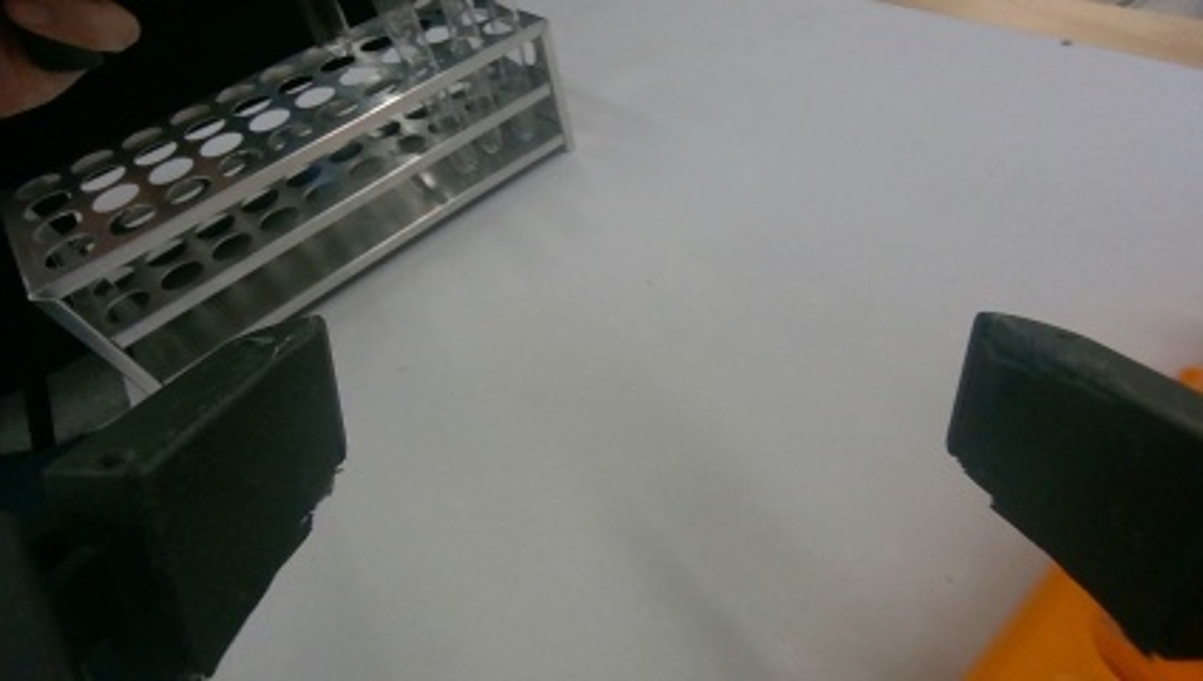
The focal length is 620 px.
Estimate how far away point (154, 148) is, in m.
0.279
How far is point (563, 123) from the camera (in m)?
0.336
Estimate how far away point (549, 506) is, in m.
0.211
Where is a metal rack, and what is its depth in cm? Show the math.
Pixel: (370, 177)
Opposite edges: (44, 307), (554, 66)
Size in pixels = √((554 − 44)² + (307 − 66)²) = 564 px
Real size ≈ 23.7 cm
Depth = focal length × real size ÷ size in pixels = 620 × 23.7 ÷ 564 = 26.1 cm
